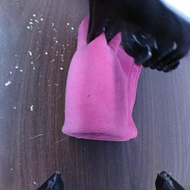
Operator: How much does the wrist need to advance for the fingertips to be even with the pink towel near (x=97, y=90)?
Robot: ~6.1cm
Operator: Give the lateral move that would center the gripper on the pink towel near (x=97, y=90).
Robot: left: 1.1cm
